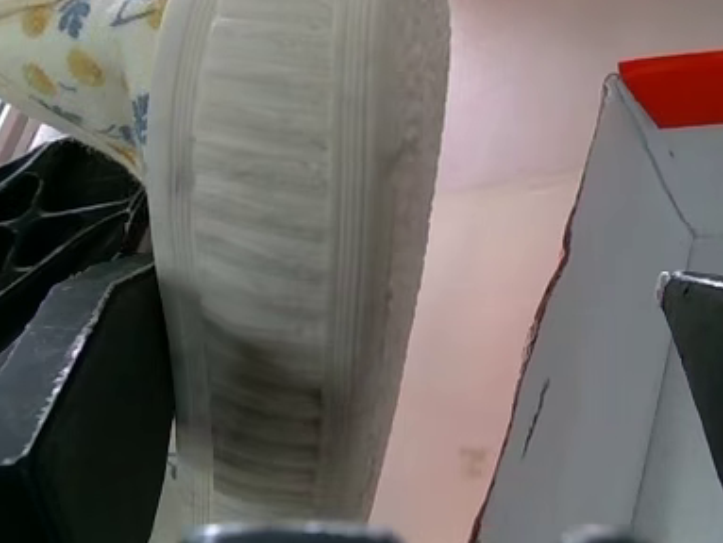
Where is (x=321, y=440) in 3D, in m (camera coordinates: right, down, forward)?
(-0.005, 0.020, 0.090)

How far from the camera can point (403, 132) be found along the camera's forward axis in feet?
0.272

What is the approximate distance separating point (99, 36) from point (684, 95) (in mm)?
119

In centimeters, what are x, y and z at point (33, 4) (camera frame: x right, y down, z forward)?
(-4.4, -3.6, 9.9)

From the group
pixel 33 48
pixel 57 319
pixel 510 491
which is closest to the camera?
pixel 57 319

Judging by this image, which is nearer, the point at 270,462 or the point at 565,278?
the point at 270,462

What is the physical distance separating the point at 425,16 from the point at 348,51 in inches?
0.57

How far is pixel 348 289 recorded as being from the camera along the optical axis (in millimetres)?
83

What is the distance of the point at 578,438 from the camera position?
0.509ft

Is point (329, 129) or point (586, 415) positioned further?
point (586, 415)

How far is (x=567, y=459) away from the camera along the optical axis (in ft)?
0.498

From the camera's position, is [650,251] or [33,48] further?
[650,251]

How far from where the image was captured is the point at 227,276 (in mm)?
83

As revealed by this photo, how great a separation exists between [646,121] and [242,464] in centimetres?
12.4

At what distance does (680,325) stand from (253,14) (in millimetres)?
67

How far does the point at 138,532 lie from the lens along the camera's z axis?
75 millimetres

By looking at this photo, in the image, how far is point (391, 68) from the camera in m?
0.081

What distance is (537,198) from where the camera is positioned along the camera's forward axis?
0.775 ft

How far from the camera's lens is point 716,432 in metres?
0.090

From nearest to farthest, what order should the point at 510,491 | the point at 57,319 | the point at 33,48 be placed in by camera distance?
the point at 57,319, the point at 33,48, the point at 510,491

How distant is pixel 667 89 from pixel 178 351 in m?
0.119

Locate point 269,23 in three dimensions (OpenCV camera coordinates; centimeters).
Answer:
(-1.0, -2.7, 8.1)
